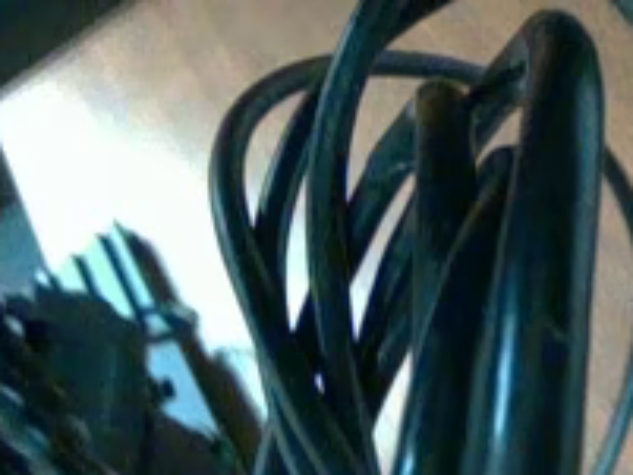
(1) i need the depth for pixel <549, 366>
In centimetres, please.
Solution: ~7.2 cm
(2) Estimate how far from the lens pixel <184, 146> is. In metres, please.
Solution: ~0.684 m
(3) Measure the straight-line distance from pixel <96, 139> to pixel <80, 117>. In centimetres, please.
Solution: ~3.0 cm
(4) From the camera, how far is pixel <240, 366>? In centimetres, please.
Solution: ~57.1 cm
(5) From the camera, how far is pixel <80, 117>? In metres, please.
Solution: ~0.752 m
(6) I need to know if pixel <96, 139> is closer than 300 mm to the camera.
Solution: no
